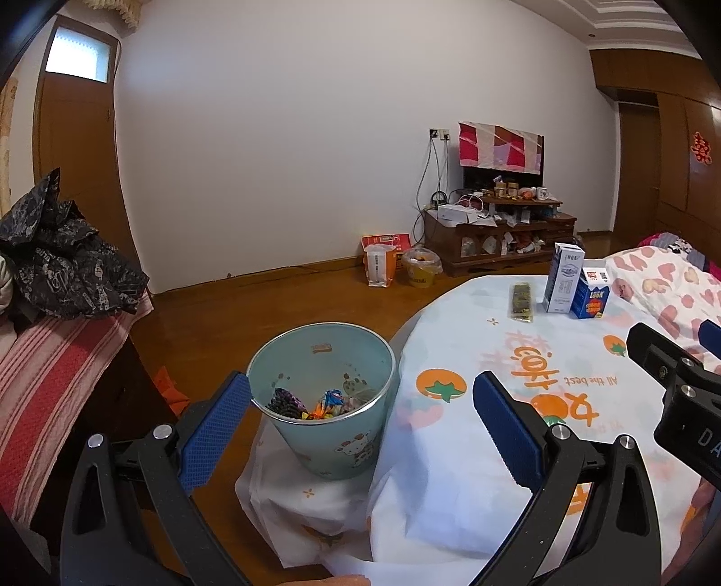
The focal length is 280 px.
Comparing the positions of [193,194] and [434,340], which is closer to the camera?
[434,340]

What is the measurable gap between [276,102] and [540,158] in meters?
2.29

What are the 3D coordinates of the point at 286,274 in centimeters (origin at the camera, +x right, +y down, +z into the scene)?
(-58.9, -17.3, 215.4)

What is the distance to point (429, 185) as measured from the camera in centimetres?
206.8

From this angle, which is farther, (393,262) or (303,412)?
(393,262)

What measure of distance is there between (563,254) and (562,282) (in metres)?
0.06

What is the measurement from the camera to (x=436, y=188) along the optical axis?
6.844ft

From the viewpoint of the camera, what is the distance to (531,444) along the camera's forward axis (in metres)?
0.06

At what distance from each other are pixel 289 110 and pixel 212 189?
2.629ft

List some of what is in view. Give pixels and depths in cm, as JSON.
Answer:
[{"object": "pale-blue bin", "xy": [324, 450], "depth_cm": 35.5}]

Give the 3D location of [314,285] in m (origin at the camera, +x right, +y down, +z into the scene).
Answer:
(-0.335, -0.080, 2.018)

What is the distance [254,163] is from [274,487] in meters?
1.95

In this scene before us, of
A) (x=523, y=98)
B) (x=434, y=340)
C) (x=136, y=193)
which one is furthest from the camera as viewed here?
(x=523, y=98)

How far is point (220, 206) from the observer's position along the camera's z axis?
1.80 m

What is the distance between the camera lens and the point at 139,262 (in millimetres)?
1727

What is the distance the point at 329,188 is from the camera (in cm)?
193.5

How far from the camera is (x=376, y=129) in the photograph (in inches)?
70.38

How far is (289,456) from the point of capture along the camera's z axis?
1.540 ft
